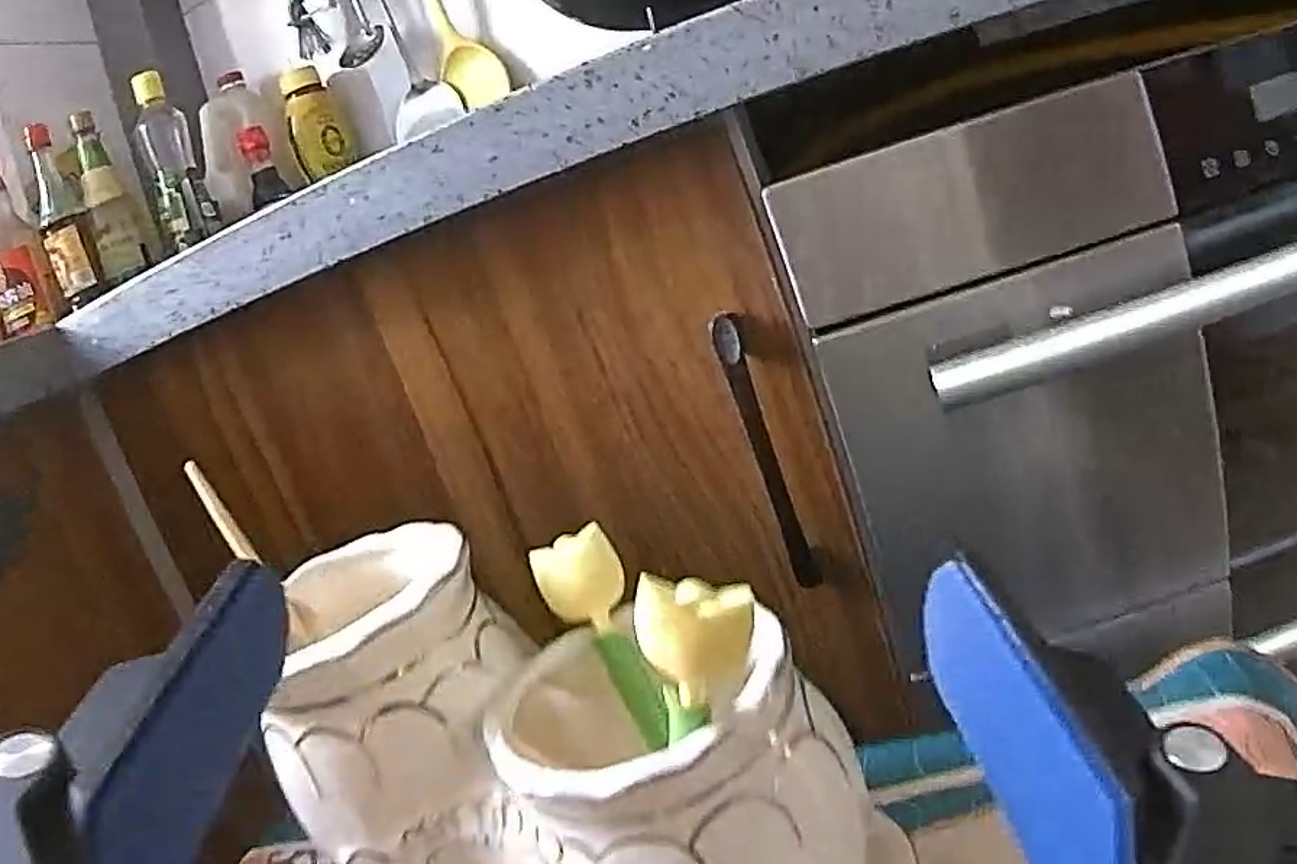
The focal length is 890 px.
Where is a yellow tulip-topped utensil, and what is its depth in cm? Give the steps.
Position in the image: (694, 630)
Opposite edges: (646, 657), (746, 666)
Size in the image = √((746 − 646)² + (666 − 657)²) = 100 px
True size ≈ 2.0 cm
Depth = focal length × true size ÷ size in the image = 890 × 2.0 ÷ 100 = 17.8 cm
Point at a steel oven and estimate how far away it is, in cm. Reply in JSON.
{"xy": [1264, 336], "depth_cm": 36.2}
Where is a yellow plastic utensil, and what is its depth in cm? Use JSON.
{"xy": [476, 75], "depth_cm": 98.8}
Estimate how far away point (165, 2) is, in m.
1.049
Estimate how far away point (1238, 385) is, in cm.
37.3
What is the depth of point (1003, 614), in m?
0.089
